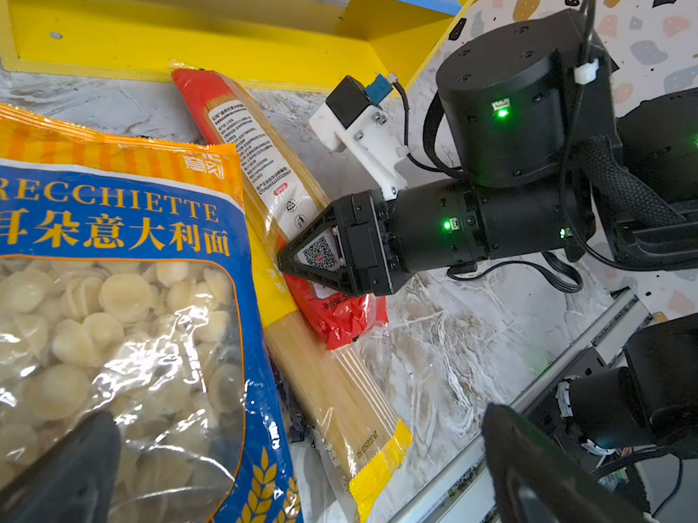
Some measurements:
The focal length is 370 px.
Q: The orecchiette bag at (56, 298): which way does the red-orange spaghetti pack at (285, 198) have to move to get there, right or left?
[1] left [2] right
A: [1] left
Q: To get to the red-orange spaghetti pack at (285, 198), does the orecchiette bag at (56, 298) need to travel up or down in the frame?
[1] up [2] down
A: [1] up
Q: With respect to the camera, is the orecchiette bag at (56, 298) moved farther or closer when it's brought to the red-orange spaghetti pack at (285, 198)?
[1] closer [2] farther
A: [2] farther
